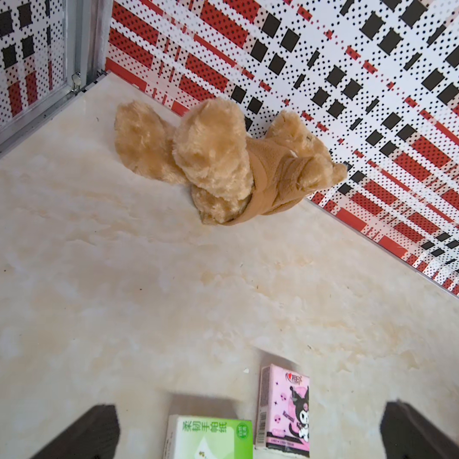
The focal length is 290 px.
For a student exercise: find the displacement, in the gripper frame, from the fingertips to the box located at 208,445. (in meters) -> Travel 0.033 meters left, 0.158 meters down and 0.088 meters forward.
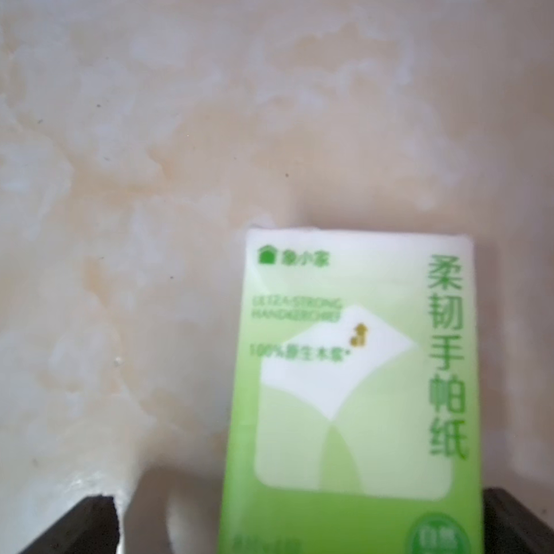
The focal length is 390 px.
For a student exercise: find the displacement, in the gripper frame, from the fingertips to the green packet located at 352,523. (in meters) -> Travel 0.012 meters right, 0.021 meters up and 0.014 meters back.
